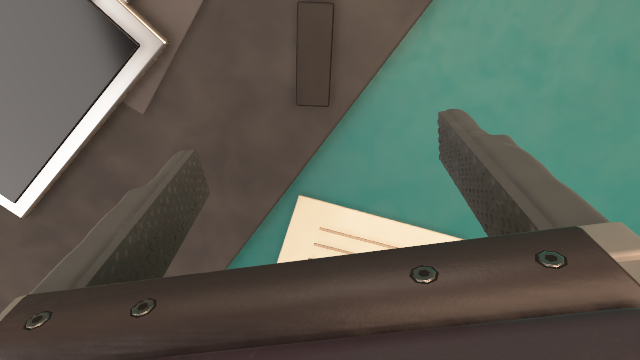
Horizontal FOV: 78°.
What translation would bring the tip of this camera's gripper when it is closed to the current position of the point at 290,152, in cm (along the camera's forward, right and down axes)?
(17.0, -2.5, -1.3)

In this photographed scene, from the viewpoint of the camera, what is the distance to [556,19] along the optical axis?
312mm

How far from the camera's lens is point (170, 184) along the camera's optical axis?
15.5 centimetres

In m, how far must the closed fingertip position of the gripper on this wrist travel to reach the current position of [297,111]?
0.16

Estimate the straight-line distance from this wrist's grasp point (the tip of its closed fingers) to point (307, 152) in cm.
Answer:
17.1

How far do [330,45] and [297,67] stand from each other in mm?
31

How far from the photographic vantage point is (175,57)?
31.9cm

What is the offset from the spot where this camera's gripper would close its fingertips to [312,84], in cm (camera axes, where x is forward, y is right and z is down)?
(13.8, -0.5, -6.6)

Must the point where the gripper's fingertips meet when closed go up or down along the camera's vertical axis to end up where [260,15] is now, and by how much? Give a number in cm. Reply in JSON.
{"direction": "up", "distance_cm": 11.4}

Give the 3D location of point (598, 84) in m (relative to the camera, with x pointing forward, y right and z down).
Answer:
(0.335, 0.234, -0.080)

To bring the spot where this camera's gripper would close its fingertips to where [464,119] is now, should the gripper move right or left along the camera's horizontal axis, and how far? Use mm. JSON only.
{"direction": "right", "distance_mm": 59}

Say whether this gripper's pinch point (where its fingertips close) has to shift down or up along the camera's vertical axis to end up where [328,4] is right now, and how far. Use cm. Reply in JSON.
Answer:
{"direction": "up", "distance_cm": 11.9}

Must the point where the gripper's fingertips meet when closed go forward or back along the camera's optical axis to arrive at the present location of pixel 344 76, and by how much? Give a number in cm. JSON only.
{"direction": "forward", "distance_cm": 13.9}

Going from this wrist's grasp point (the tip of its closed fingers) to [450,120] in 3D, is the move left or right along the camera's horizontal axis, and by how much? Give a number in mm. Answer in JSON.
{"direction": "right", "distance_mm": 54}

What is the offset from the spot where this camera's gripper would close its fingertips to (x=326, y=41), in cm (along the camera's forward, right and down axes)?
(12.3, 0.6, -9.5)

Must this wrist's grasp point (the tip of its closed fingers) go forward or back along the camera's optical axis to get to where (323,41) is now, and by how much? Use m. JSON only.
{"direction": "forward", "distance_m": 0.123}

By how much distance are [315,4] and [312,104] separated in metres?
0.08

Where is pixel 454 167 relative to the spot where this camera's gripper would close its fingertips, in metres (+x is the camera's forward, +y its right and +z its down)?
(-0.025, 0.055, 0.007)

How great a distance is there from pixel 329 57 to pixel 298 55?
2.4 cm

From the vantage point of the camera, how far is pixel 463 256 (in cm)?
7.0
